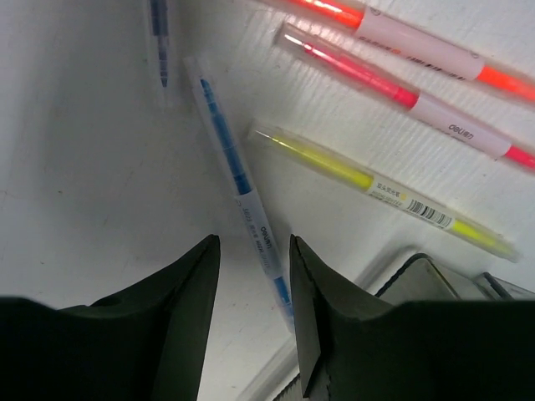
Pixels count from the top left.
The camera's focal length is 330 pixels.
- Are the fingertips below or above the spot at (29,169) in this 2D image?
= below
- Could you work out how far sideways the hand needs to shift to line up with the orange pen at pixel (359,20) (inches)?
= 1.4 right
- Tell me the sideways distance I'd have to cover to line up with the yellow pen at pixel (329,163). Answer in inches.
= 1.2 right
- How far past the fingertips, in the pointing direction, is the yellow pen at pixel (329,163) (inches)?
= 0.6
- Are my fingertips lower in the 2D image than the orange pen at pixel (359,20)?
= yes
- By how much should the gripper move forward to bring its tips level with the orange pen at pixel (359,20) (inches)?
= 1.3
